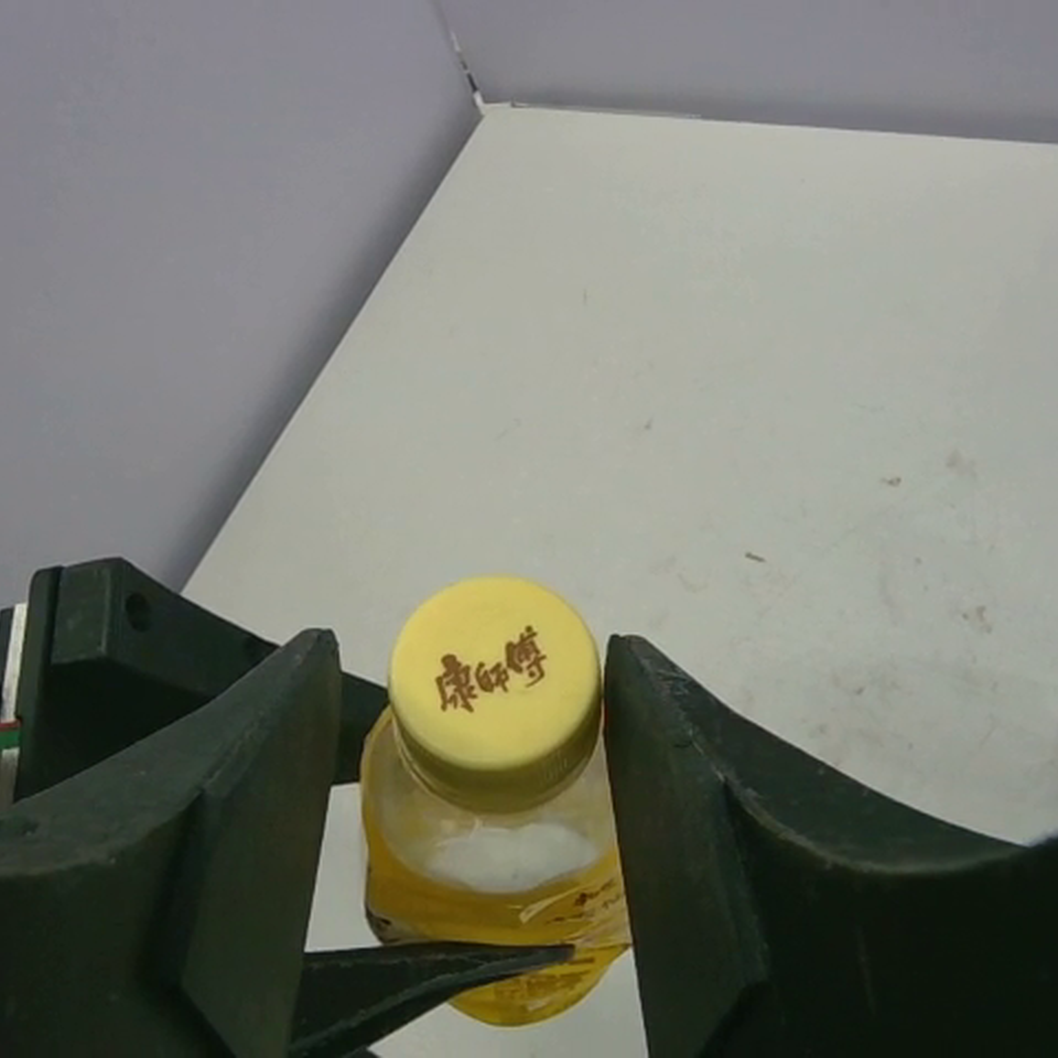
Tell me the width of the cap seen at (497, 710) in the real world. [centimeters]
Answer:
2.9 centimeters
